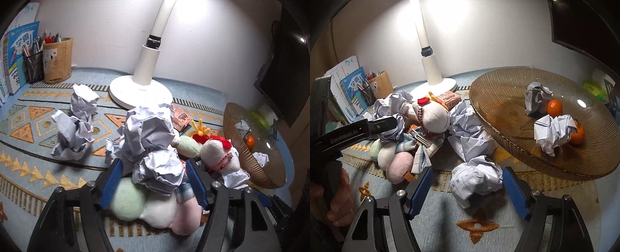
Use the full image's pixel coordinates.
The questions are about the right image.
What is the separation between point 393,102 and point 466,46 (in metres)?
0.30

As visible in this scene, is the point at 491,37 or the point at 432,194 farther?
the point at 491,37

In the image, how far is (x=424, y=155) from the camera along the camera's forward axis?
15.3cm

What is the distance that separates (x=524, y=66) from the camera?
0.33 m

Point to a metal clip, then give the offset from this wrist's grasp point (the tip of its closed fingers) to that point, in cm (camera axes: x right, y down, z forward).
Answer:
[420,137], offset (-6.7, -3.6, 3.4)

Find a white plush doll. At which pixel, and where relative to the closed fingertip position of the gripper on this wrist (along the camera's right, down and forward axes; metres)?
(433, 118), offset (-0.039, -0.058, 0.006)

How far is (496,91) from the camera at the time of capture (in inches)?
8.57

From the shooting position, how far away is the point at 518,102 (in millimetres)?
232

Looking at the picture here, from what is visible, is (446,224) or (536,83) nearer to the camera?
(446,224)

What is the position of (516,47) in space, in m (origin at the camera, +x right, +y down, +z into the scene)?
(0.167, -0.295, 0.286)

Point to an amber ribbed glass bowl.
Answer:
[503,93]

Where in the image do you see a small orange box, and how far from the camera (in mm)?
[451, 99], 256 mm

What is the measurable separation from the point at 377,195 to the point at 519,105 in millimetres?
316

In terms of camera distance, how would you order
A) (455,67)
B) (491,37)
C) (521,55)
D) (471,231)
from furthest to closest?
(455,67) → (521,55) → (491,37) → (471,231)

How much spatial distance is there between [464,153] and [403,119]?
141 millimetres

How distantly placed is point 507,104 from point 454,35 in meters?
0.30

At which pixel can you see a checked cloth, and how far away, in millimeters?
(424, 155), 153 millimeters

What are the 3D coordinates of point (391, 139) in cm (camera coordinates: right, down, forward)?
(-12.5, 0.3, 17.1)

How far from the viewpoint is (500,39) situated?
0.28 meters

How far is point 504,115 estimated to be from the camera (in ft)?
0.70

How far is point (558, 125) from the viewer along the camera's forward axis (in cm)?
12.2

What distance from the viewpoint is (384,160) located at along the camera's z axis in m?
0.15
